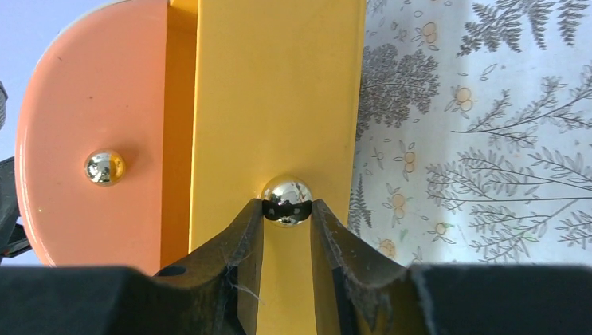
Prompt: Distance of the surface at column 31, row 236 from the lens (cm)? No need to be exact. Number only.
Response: 20

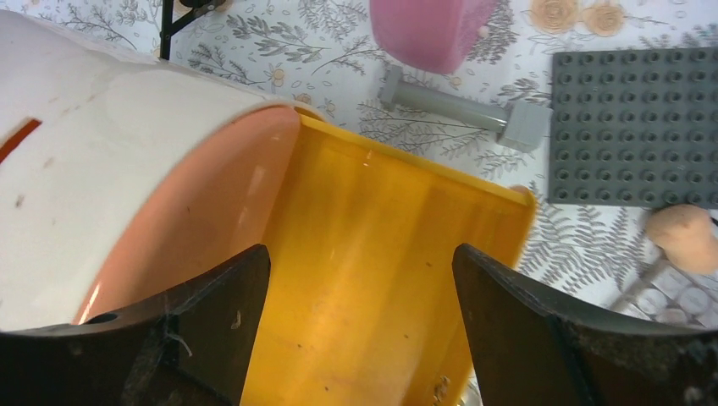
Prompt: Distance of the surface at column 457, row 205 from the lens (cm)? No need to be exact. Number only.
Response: 23

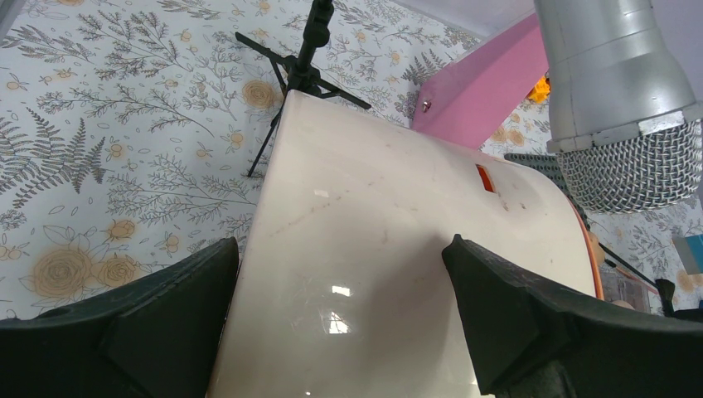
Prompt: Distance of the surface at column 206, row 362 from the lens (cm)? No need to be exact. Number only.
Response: 11

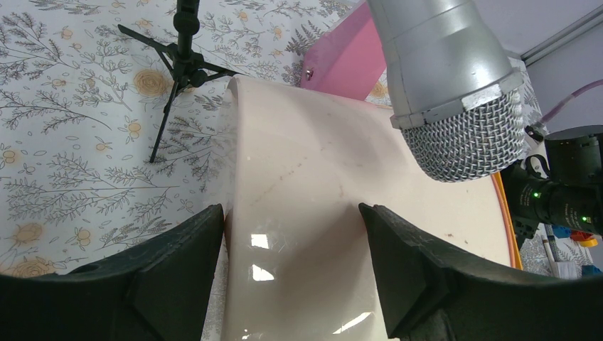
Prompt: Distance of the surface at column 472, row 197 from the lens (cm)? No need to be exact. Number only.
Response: 18

